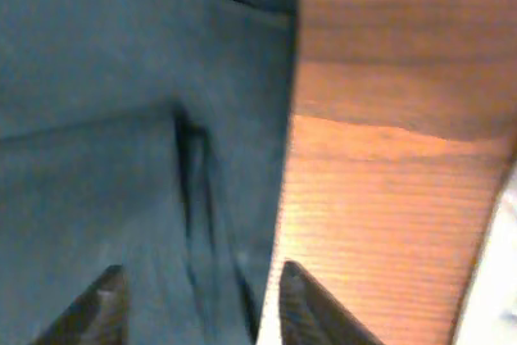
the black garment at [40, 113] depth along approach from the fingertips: 13.1 centimetres.
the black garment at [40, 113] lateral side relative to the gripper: Left.
